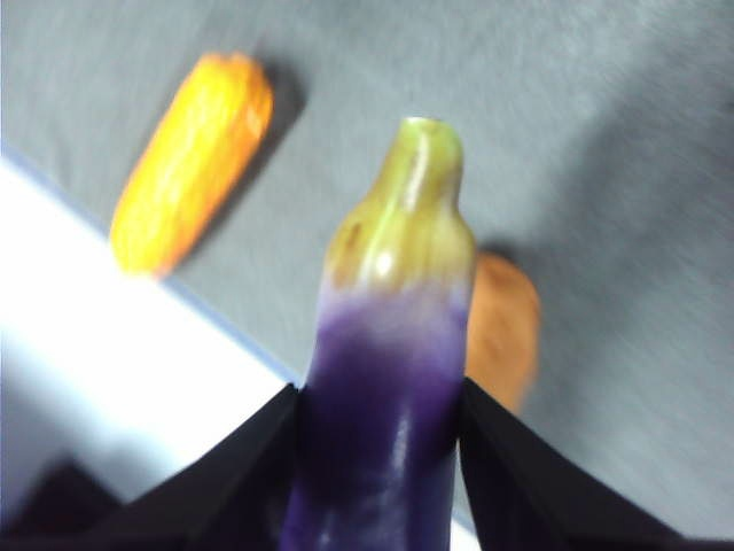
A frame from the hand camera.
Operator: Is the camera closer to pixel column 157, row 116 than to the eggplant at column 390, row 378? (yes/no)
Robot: No
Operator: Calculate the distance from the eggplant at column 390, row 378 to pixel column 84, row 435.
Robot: Approximately 12.3 inches
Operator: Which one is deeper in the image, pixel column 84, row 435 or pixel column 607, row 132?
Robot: Pixel column 84, row 435
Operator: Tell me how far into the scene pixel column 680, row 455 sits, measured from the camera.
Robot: Approximately 10.6 inches
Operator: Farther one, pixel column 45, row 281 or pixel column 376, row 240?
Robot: Pixel column 45, row 281
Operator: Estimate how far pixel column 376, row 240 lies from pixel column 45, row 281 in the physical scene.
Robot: Approximately 11.9 inches
